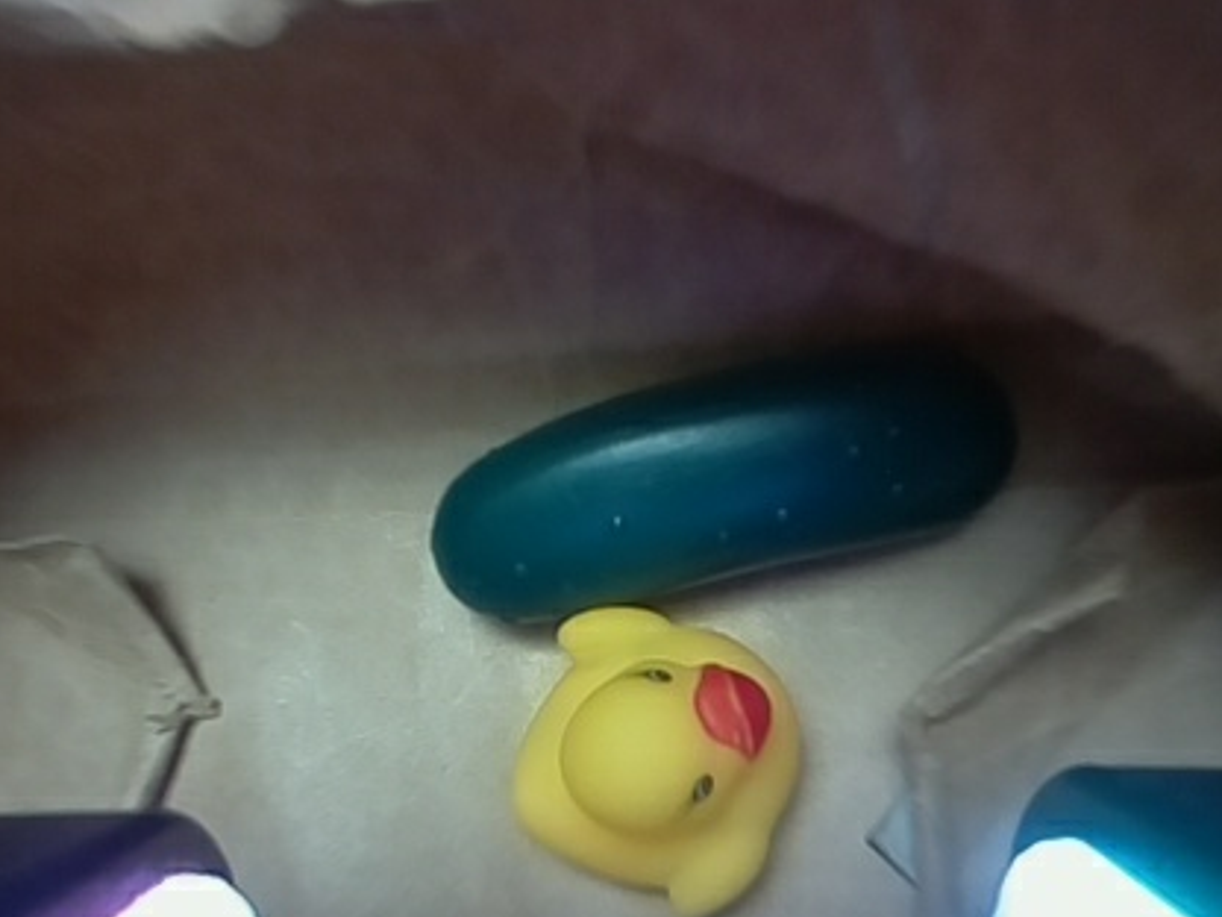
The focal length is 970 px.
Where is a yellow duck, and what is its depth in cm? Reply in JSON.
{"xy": [659, 762], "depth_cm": 10.9}
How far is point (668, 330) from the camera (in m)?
0.129
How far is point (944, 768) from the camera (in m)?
0.118
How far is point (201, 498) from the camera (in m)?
0.143
